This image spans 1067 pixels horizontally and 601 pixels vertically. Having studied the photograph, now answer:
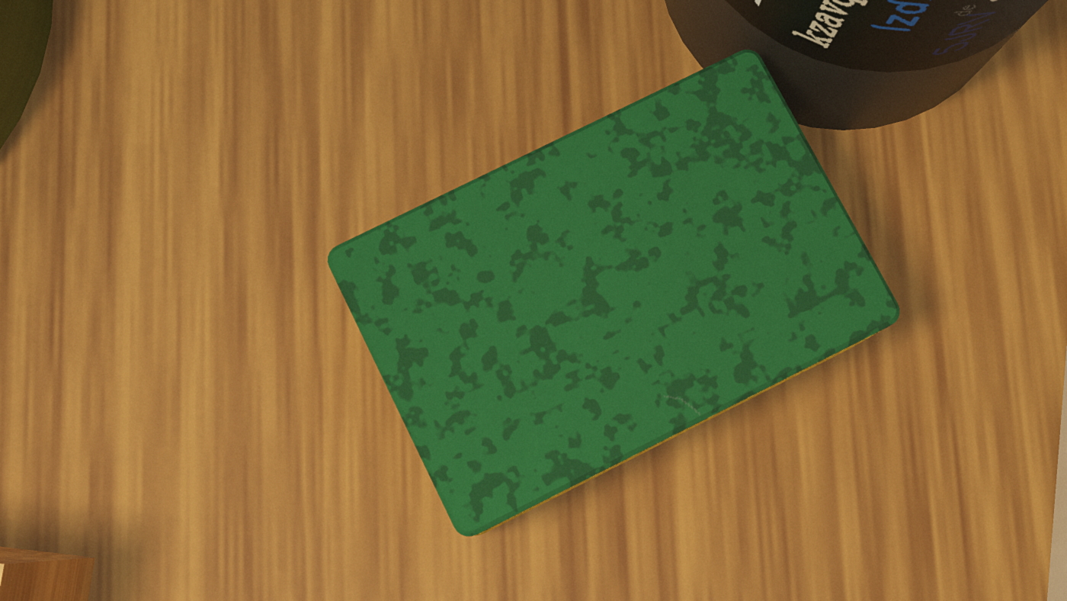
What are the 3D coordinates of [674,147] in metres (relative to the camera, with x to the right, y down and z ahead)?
(0.029, -0.032, 0.265)

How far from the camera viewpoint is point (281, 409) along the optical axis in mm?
295

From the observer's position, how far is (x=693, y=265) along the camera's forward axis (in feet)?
0.855

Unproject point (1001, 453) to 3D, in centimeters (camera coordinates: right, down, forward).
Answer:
(10.7, 3.5, 29.3)

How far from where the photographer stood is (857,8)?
240 mm

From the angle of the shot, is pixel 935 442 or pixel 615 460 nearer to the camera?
pixel 615 460

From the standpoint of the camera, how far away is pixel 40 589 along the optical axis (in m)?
0.259

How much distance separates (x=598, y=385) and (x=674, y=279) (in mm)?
27

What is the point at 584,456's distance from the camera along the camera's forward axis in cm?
25.4

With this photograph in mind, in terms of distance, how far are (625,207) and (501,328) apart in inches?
1.41

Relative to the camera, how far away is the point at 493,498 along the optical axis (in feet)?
0.829

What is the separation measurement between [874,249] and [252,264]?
0.146 meters

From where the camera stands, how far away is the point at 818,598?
0.287 meters

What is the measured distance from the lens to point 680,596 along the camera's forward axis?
0.943 feet

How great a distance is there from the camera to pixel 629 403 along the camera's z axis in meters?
0.256

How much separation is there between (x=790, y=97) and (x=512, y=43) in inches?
2.68

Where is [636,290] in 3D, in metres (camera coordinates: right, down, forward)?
(0.021, -0.002, 0.260)

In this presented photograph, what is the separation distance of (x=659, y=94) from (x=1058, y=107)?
10.7 centimetres

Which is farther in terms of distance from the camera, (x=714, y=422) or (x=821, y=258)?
(x=714, y=422)

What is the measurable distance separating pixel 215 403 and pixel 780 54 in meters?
0.149

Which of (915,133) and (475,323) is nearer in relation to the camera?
(475,323)
